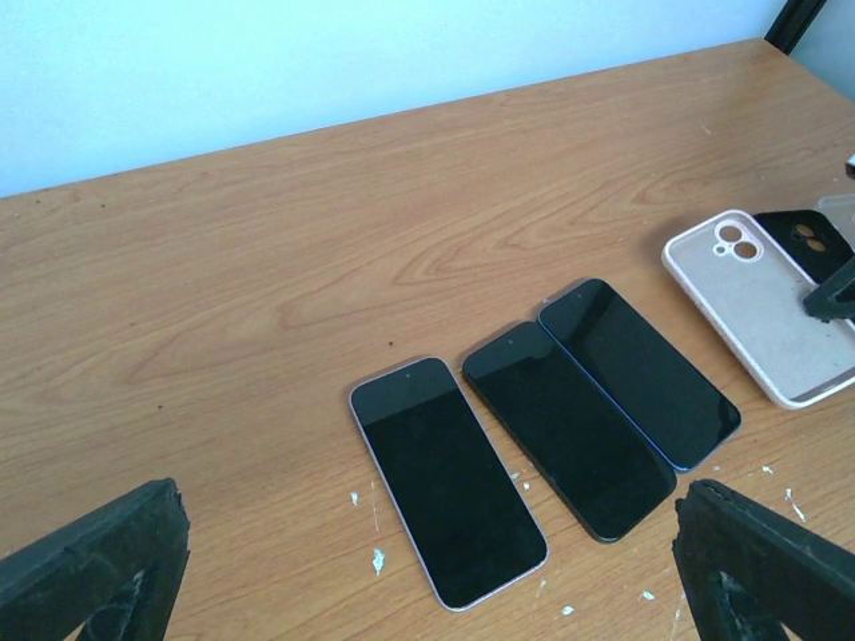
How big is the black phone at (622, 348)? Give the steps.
Physical size ≈ 14.5 cm
Edges: (569, 291), (714, 447)
Size in the image = √((714 - 569)² + (447 - 291)²) = 213 px
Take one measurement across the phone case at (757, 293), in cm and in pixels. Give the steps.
Physical size ≈ 15.5 cm
Edges: (702, 223), (836, 391)
Size in the image = √((836 - 702)² + (391 - 223)²) = 215 px
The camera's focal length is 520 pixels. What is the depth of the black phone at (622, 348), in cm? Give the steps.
Depth = focal length × physical size / size in the image = 520 × 14.5 / 213 = 35.4 cm
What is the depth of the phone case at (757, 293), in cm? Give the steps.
Depth = focal length × physical size / size in the image = 520 × 15.5 / 215 = 37.5 cm
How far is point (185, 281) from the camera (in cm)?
39.3
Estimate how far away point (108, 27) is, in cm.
37.4
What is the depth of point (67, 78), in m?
0.390
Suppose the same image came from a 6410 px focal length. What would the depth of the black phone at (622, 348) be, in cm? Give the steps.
Depth = focal length × physical size / size in the image = 6410 × 14.5 / 213 = 436.4 cm
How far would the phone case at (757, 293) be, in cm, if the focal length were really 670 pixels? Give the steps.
Depth = focal length × physical size / size in the image = 670 × 15.5 / 215 = 48.3 cm
